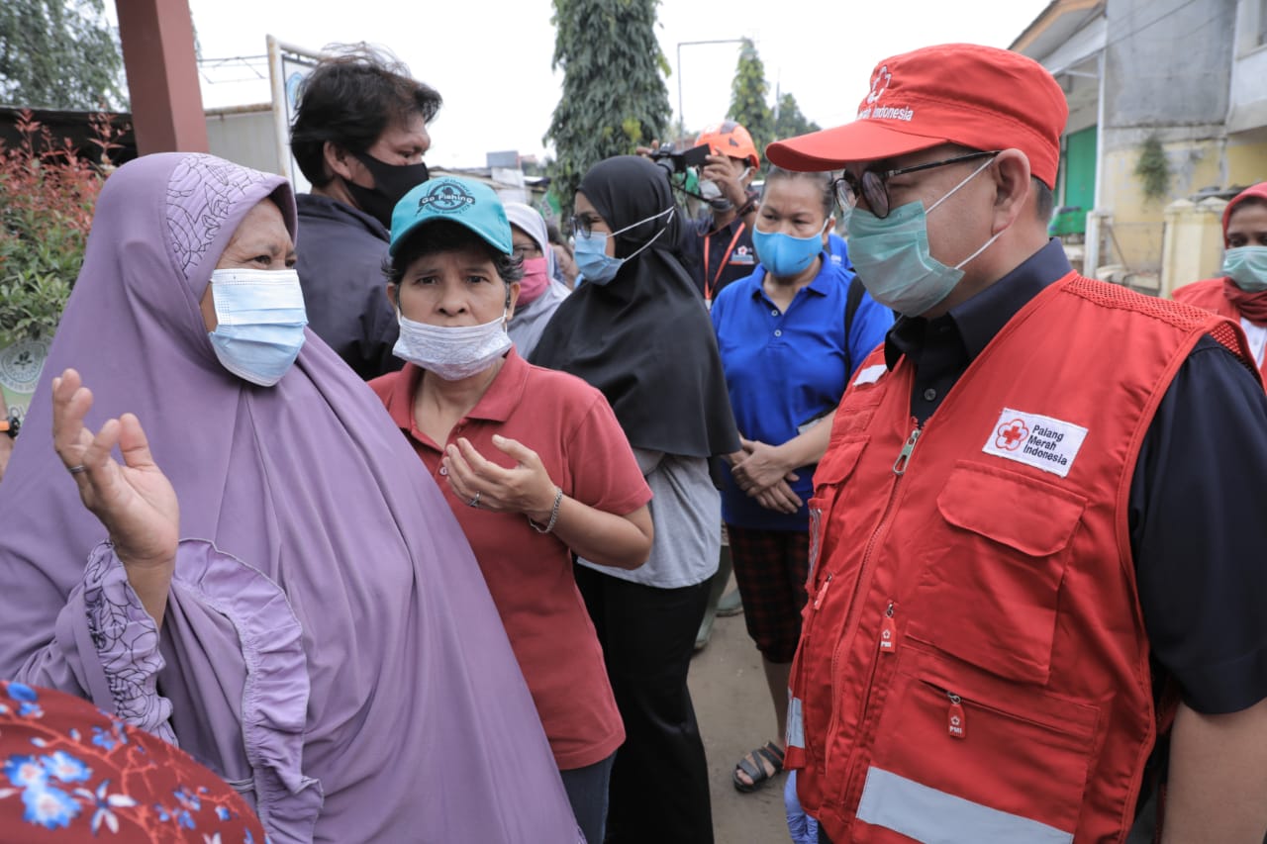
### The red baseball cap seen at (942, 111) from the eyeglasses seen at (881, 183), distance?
Straight line: 0.084m.

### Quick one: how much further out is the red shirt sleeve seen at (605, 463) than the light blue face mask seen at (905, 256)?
The gap is 0.263m.

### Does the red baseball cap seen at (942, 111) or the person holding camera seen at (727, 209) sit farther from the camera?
It would be the person holding camera.

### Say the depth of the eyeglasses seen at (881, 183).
Somewhere near 0.990m.

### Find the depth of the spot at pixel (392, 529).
About 1.067m.

